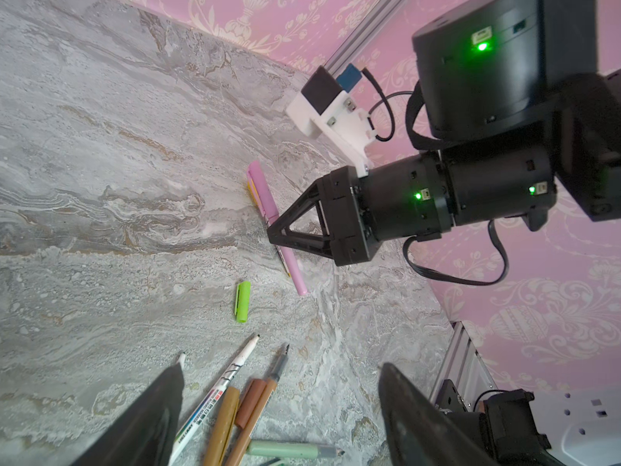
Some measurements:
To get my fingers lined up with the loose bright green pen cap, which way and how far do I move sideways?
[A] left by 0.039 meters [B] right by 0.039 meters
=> A
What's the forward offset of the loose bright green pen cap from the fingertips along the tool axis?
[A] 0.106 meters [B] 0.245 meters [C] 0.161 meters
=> C
